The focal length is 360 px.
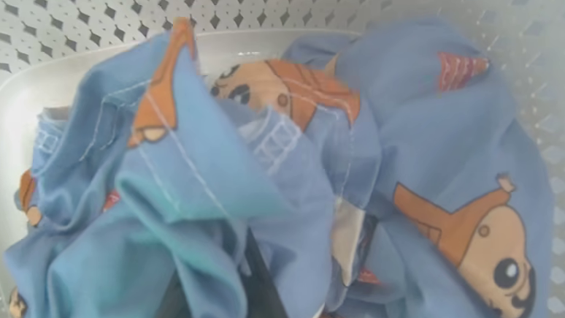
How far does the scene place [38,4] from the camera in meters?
0.111

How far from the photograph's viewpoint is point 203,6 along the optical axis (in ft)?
0.454

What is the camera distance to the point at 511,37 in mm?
134

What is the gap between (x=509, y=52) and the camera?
5.40 inches

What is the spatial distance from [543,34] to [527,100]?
24mm

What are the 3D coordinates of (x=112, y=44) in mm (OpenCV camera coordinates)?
(-73, -49, 147)

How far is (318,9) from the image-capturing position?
15.1 cm

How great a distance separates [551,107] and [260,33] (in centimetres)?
11.2

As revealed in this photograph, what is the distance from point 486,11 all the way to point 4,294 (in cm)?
24.9

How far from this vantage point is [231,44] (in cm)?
17.0

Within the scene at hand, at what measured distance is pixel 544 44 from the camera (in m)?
0.127

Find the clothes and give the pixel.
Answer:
[443,152]

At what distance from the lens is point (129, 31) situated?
0.467ft

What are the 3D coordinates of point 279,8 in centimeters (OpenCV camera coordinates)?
(-0.1, -6.1, 14.9)
